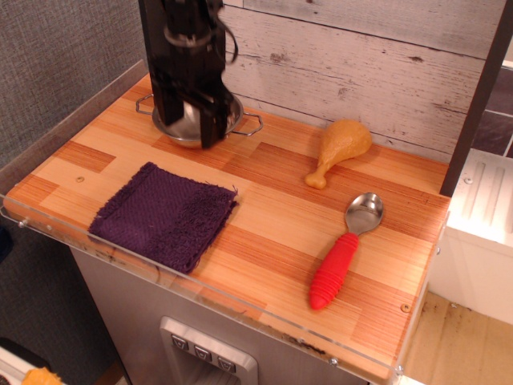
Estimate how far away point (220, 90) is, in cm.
43.8
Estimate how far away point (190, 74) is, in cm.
43.3
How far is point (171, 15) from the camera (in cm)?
40.1
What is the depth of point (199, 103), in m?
0.46
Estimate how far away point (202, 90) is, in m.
0.44
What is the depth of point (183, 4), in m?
0.39
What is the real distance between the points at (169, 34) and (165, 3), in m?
0.03
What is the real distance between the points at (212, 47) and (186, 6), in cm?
5.2
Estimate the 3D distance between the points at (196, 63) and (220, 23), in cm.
4.4
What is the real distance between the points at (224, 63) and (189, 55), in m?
0.05
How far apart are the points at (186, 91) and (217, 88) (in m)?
0.04
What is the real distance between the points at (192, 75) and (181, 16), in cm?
5.4
